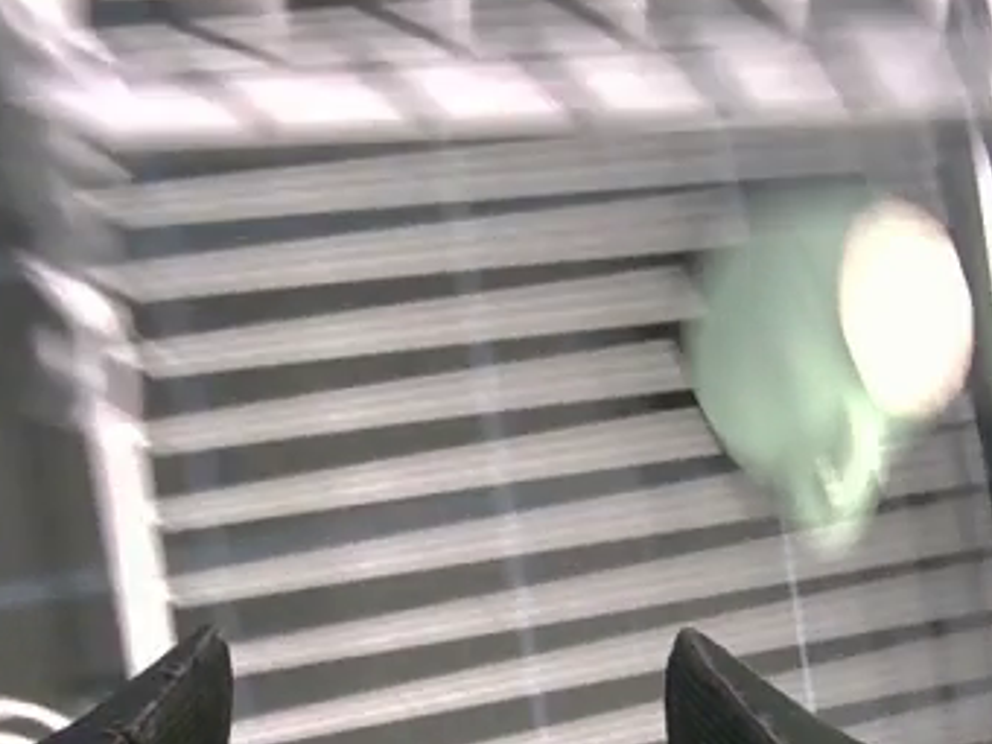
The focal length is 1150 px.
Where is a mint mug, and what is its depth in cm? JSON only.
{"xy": [830, 342], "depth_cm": 35.4}
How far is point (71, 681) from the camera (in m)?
0.386
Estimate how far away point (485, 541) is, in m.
0.421
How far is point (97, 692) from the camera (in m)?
0.388
